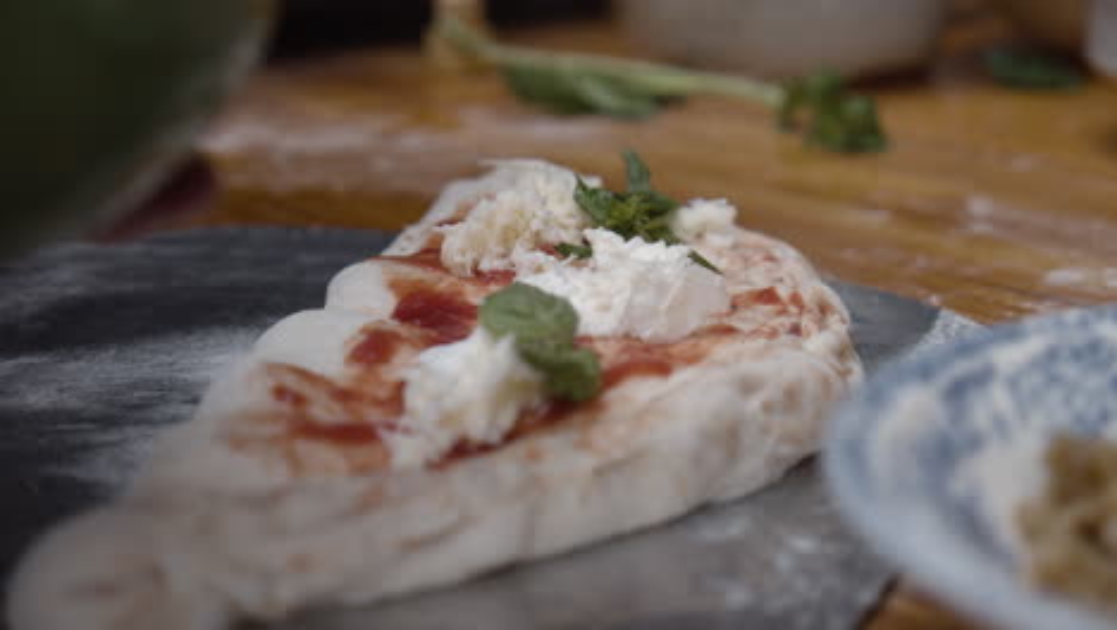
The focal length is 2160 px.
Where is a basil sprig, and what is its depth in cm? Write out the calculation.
Location: (659, 89)
Edges: (430, 32), (879, 122)
Size in pixels = sqrt((879 - 430)^2 + (122 - 32)^2) = 458 px
True size: about 17.7 cm
Distance = focal length * true size / size in pixels = 2160 * 17.7 / 458 = 83.5 cm
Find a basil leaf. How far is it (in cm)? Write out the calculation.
Location: (581, 91)
Edges: (504, 77), (662, 106)
Size in pixels = sqrt((662 - 504)^2 + (106 - 77)^2) = 161 px
True size: about 6.2 cm
Distance = focal length * true size / size in pixels = 2160 * 6.2 / 161 = 83.2 cm
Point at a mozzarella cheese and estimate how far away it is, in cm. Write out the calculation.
Location: (636, 287)
Edges: (519, 275), (729, 301)
Size in pixels = sqrt((729 - 519)^2 + (301 - 275)^2) = 212 px
True size: about 5.1 cm
Distance = focal length * true size / size in pixels = 2160 * 5.1 / 212 = 52.0 cm
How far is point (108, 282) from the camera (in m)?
0.616
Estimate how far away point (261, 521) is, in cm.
45.7
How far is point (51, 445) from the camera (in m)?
0.517
